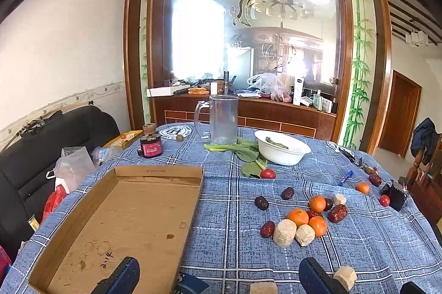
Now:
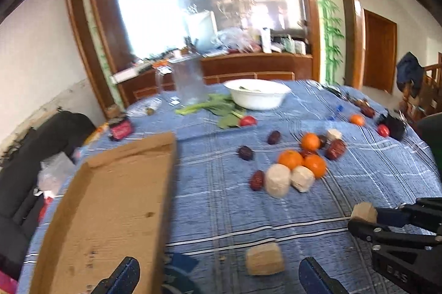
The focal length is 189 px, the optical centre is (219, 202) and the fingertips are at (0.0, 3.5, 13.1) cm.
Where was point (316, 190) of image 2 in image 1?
[314, 246]
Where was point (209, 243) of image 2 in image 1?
[219, 273]
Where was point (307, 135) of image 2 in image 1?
[316, 198]
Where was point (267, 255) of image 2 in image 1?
[265, 290]
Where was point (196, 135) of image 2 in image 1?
[221, 176]
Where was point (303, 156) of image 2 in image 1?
[309, 216]
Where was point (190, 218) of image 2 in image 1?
[205, 248]
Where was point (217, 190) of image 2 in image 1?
[232, 230]
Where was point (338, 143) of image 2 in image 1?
[341, 209]
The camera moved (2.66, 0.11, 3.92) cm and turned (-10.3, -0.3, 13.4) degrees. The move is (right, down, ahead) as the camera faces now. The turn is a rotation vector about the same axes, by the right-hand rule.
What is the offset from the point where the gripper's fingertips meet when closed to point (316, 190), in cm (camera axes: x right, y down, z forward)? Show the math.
In image 1: (314, 246)
Lens distortion: too large to triangulate
Estimated depth ≈ 21.9 cm
Right of the camera ≈ 12.4 cm
Down from the camera ≈ -1.6 cm
From the fingertips = (right, down, depth) - fingertips = (12.4, -1.6, 21.9) - (0.0, 3.5, 13.1) = (12.4, -5.1, 8.8) cm
Would the fingertips close on that exact spot? no
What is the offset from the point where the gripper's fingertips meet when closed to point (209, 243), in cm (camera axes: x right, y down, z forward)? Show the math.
In image 1: (219, 273)
Lens distortion: small
Corrected for the turn = (219, 273) rotated by (10.3, 0.3, -13.4) degrees = (232, 235)
Parallax in x = 232 - 209 = 23 px
Pixels from centre = 232 - 219 = 13 px
Depth = (focal length * move right - pixels from centre * move ahead) / parallax = (189 * 2.66 - 13 * 3.92) / 23 = (502.74 - 50.96) / 23 = 451.78 / 23 = 19.6 cm
Right of the camera = (x - centre x) * depth / focal length = (209 - 219) * 19.6 / 189 = -1.0 cm
Down from the camera = (y - centre y) * depth / focal length = (243 - 202) * 19.6 / 189 = 4.3 cm
From the fingertips = (right, down, depth) - fingertips = (-1.0, 4.3, 19.6) - (0.0, 3.5, 13.1) = (-1.0, 0.8, 6.5) cm
Would the fingertips close on that exact spot? no
